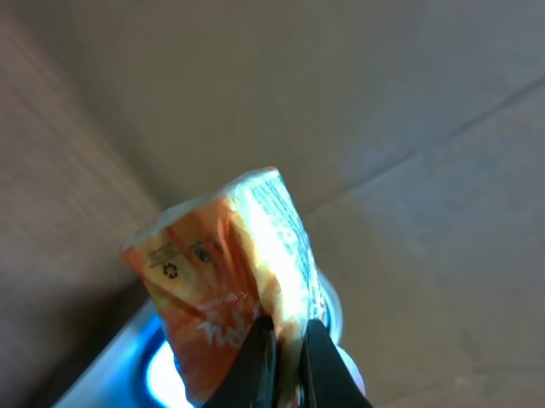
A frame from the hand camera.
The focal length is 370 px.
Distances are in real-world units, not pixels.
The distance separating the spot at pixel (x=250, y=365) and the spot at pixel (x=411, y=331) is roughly 18.5 cm.
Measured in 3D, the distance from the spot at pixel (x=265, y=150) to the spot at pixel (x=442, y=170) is 9.8 cm.
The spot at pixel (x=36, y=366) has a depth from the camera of 15.7 cm.
